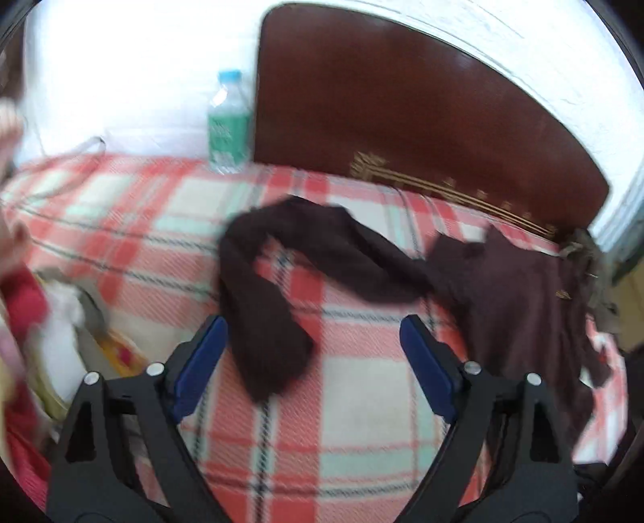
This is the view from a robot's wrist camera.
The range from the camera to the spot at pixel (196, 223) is 25.5 cm.
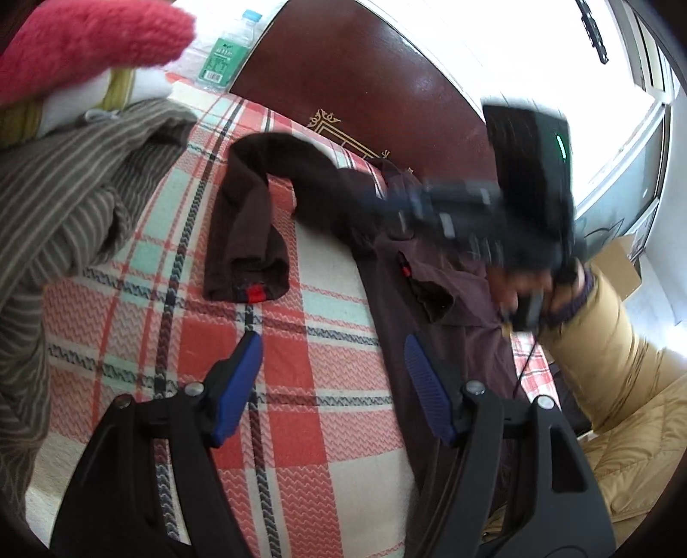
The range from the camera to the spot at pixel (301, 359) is 15.7 cm.
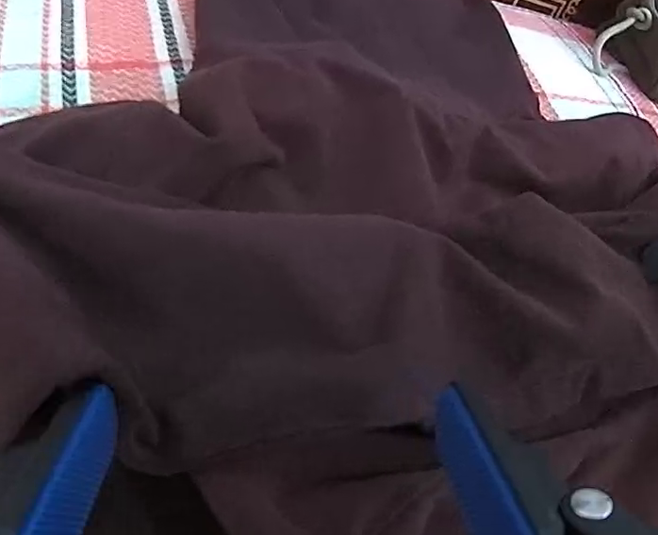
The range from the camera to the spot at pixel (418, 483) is 14.6 cm.
